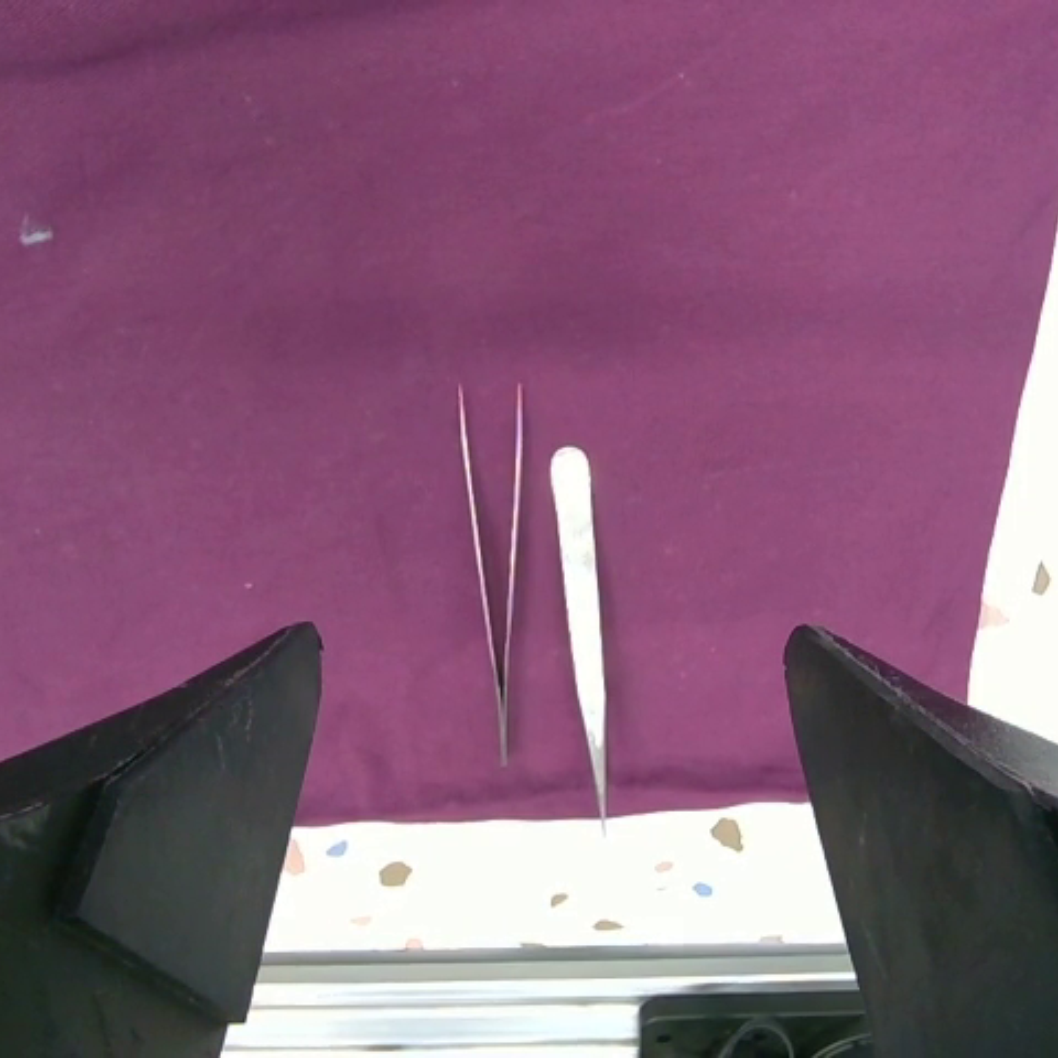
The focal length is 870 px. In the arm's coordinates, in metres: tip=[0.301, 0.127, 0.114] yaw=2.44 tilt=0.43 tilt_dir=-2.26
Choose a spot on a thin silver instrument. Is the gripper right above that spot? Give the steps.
Thin silver instrument: pixel (569, 463)
Where the gripper would land: (556, 447)
Offset right in the picture ≈ 0.004 m
Offset up in the picture ≈ -0.005 m
Picture right, in the arm's axes = (cos(yaw), sin(yaw)) = (cos(2.44), sin(2.44)) = (-0.764, 0.645)
Picture up, in the arm's axes = (-sin(yaw), cos(yaw)) = (-0.645, -0.764)
Move = offset right × picture right + offset up × picture up = 0.004 × (-0.764, 0.645) + (-0.005) × (-0.645, -0.764) = (0.000, 0.006) m
Target = tip + move = (0.301, 0.127) + (0.000, 0.006) = (0.301, 0.133) m
Distance to move = √(0.000² + 0.006²) = 0.006 m
Lined up (within 0.02 m)? 0.006 < 0.02, so yes
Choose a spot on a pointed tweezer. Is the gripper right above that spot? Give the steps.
Pointed tweezer: pixel (501, 655)
Where the gripper would land: (556, 447)
Offset right in the picture ≈ -0.017 m
Offset up in the picture ≈ -0.070 m
Picture right, in the arm's axes = (cos(yaw), sin(yaw)) = (cos(2.44), sin(2.44)) = (-0.764, 0.645)
Picture up, in the arm's axes = (-sin(yaw), cos(yaw)) = (-0.645, -0.764)
Move = offset right × picture right + offset up × picture up = -0.017 × (-0.764, 0.645) + (-0.070) × (-0.645, -0.764) = (0.058, 0.043) m
Target = tip + move = (0.301, 0.127) + (0.058, 0.043) = (0.359, 0.170) m
Distance to move = √(0.058² + 0.043²) = 0.072 m
Lined up (within 0.02 m)? 0.072 ≥ 0.02, so no
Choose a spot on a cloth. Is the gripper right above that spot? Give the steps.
Cloth: pixel (181, 258)
Where the gripper would land: (556, 447)
Offset right in the picture ≈ -0.094 m
Offset up in the picture ≈ 0.052 m
Picture right, in the arm's axes = (cos(yaw), sin(yaw)) = (cos(2.44), sin(2.44)) = (-0.764, 0.645)
Picture up, in the arm's axes = (-sin(yaw), cos(yaw)) = (-0.645, -0.764)
Move = offset right × picture right + offset up × picture up = -0.094 × (-0.764, 0.645) + 0.052 × (-0.645, -0.764) = (0.038, -0.100) m
Target = tip + move = (0.301, 0.127) + (0.038, -0.100) = (0.339, 0.027) m
Distance to move = √(0.038² + (-0.100)²) = 0.107 m
Lined up (within 0.02 m)? 0.107 ≥ 0.02, so no
